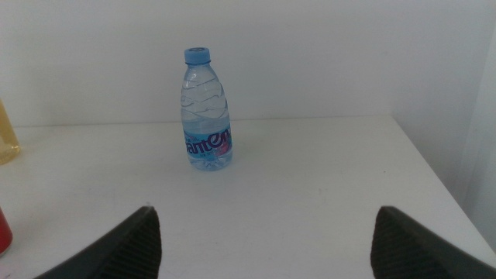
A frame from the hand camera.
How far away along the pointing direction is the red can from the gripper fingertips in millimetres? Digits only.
206
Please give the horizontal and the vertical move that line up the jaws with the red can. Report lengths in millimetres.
258 to the left, 146 down
